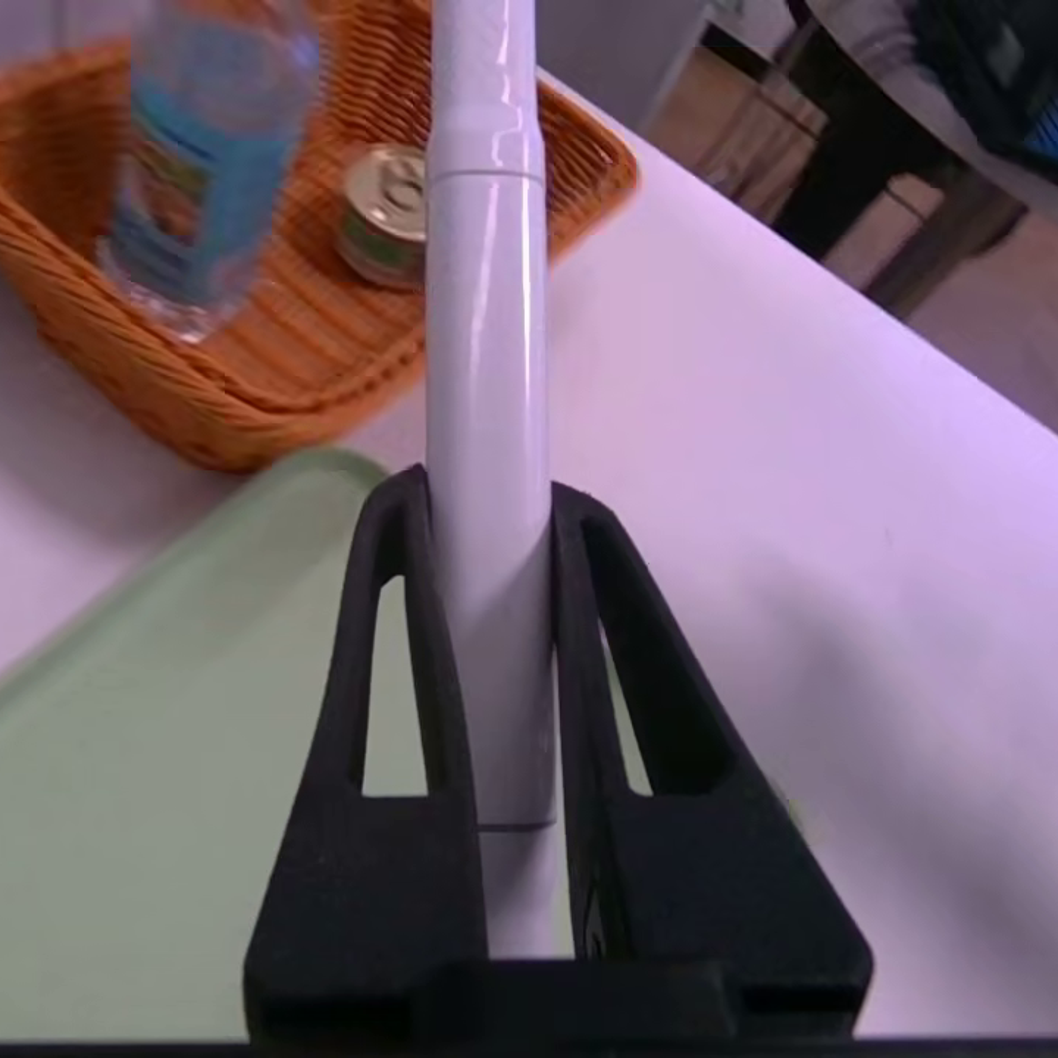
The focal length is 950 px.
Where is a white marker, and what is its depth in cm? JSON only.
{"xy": [487, 369], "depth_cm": 12.5}
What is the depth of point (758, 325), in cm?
58.2
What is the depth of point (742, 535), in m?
0.472
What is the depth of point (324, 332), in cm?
45.1
